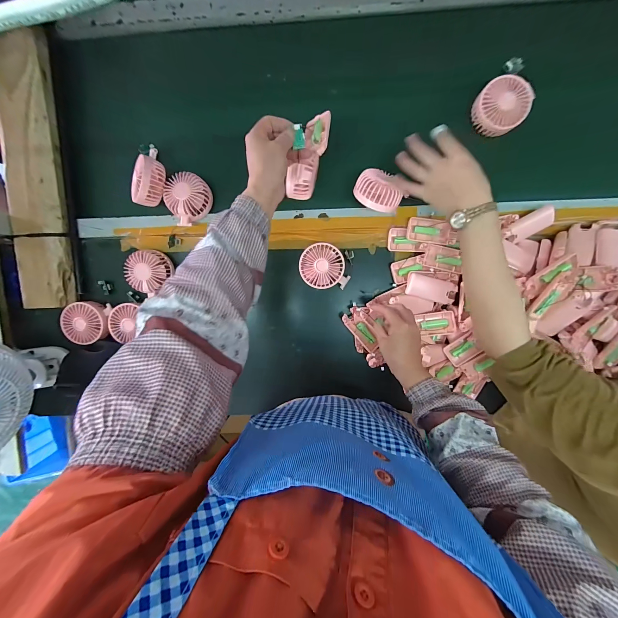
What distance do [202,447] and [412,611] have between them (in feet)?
0.579

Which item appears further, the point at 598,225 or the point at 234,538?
the point at 598,225

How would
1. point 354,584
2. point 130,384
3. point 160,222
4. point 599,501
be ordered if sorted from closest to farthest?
point 354,584
point 130,384
point 599,501
point 160,222

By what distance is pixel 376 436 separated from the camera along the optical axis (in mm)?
299

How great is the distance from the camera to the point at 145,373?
22.4 centimetres

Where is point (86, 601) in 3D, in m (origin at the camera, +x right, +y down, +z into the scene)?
(-0.101, 0.133, 0.124)

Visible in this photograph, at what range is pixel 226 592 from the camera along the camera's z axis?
144mm

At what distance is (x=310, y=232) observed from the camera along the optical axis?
22.23 inches

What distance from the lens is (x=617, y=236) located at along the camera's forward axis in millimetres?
490

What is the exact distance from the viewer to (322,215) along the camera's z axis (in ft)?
1.830

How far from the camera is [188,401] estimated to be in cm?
22.0

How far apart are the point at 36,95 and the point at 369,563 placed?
894 millimetres

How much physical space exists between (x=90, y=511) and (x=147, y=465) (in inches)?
1.33

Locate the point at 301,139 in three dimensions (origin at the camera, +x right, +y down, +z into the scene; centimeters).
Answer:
(-1.1, -24.5, 39.4)

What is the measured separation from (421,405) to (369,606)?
26.8 centimetres

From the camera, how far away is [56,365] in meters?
0.626

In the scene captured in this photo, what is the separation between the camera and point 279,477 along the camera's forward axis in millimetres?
201

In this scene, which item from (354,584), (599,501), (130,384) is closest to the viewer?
(354,584)

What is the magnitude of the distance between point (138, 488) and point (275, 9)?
2.559 ft

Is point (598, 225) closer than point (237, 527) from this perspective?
No

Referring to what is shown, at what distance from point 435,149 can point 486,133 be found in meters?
0.188

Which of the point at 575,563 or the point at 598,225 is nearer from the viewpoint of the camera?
the point at 575,563

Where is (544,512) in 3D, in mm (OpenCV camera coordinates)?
(235, 204, 273)
